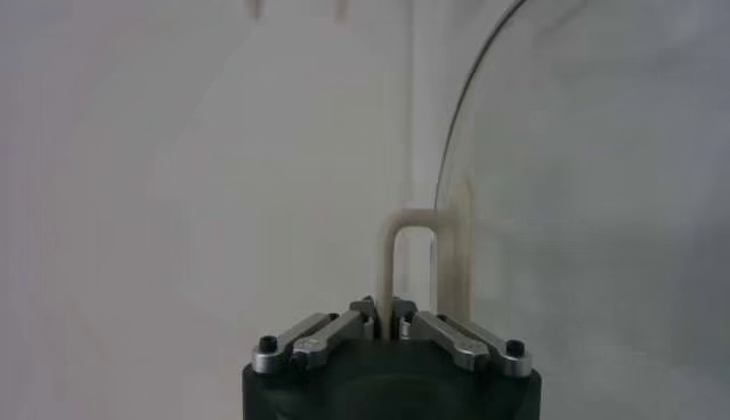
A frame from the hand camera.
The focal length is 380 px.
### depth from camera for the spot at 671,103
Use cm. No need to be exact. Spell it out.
sixteen centimetres

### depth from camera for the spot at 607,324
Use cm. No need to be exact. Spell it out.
nineteen centimetres

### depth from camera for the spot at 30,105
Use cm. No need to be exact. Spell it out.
forty-four centimetres

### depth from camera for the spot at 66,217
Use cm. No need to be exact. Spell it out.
forty-six centimetres

